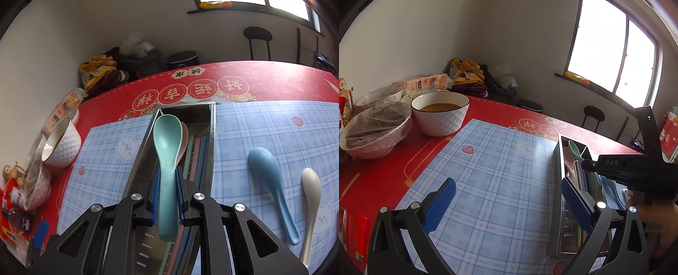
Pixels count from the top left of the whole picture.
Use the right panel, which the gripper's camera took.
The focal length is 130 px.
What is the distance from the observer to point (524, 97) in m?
1.188

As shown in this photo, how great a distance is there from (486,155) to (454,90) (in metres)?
0.526

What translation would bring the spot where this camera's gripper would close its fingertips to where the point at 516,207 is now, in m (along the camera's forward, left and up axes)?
(0.046, -0.014, -0.065)

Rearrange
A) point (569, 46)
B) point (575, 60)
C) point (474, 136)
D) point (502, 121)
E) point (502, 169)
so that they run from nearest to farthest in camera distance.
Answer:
point (502, 169)
point (474, 136)
point (502, 121)
point (569, 46)
point (575, 60)

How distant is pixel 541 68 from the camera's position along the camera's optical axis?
102.8cm

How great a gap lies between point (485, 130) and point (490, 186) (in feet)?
0.556

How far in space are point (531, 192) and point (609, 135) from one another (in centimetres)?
154.4

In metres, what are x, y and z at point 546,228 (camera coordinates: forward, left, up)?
(0.152, -0.056, -0.127)

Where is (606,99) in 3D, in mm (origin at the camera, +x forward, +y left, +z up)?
(1023, -1032, 428)

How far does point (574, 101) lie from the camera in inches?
43.86

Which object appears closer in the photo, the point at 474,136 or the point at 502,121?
the point at 474,136

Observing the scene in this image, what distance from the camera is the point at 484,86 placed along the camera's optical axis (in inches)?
28.29

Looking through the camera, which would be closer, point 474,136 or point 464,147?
point 464,147

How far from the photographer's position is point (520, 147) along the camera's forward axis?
309 mm

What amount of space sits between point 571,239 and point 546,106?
3.919 feet

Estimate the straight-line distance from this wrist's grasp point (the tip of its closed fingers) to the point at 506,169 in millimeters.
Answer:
110

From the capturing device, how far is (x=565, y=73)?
1.023 m

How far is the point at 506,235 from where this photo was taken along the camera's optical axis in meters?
0.137

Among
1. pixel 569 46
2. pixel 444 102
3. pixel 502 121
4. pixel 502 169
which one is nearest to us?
pixel 502 169

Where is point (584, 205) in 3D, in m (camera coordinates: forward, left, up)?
(0.066, -0.049, -0.042)

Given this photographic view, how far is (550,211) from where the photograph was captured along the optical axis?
0.177 metres

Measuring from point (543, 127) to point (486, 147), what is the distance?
23.4 cm

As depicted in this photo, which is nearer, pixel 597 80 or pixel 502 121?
pixel 502 121

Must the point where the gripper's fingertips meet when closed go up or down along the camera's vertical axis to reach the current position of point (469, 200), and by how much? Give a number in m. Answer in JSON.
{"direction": "down", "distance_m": 0.052}

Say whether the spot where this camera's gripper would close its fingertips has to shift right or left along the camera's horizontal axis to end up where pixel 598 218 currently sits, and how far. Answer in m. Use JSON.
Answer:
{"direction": "right", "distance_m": 0.051}

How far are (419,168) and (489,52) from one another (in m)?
1.201

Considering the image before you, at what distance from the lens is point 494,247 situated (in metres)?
0.119
